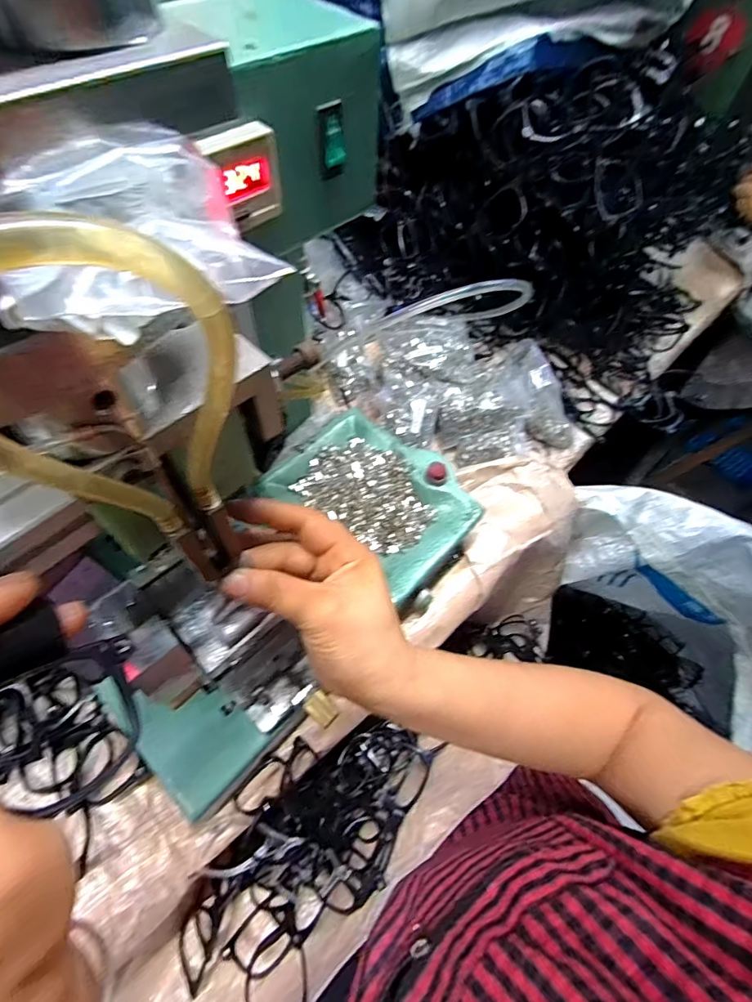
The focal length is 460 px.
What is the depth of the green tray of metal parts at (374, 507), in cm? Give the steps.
Edges: (305, 443), (451, 561)
Real span ≈ 19.3 cm
Apparent span = √((451 - 305)² + (561 - 443)²) = 188 px
Depth = focal length · real span / apparent span = 460 · 19.3 / 188 = 47.2 cm
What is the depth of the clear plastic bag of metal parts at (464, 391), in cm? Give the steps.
Edges: (327, 354), (574, 437)
Real span ≈ 34.4 cm
Apparent span = √((574 - 327)² + (437 - 354)²) = 261 px
Depth = focal length · real span / apparent span = 460 · 34.4 / 261 = 60.6 cm
